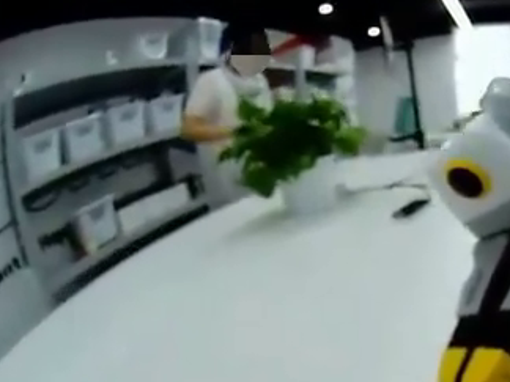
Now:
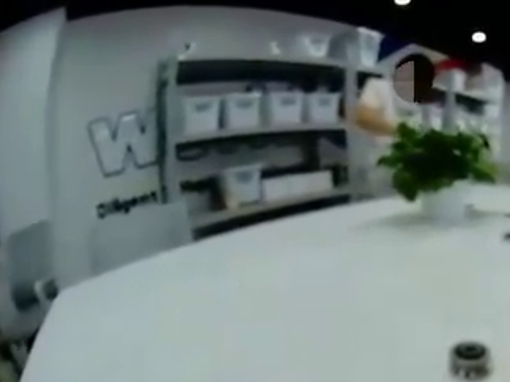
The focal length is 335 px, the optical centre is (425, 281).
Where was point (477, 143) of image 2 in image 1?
[336, 110]
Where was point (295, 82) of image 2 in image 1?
[136, 92]
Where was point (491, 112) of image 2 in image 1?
[344, 84]
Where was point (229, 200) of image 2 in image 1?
[87, 245]
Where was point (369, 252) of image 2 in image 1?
[226, 282]
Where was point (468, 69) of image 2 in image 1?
[316, 44]
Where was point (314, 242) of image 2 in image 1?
[161, 283]
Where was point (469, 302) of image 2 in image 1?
[388, 342]
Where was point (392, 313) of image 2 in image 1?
out of view
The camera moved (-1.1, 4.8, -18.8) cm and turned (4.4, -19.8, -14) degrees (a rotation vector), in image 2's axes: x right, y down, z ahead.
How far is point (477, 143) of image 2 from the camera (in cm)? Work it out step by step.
Same point in image 1: (336, 110)
Lens distortion: too large to triangulate
Depth ~ 92.9 cm
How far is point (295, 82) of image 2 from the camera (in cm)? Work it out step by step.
Same point in image 1: (136, 92)
Lens distortion: too large to triangulate
Depth ~ 239.4 cm
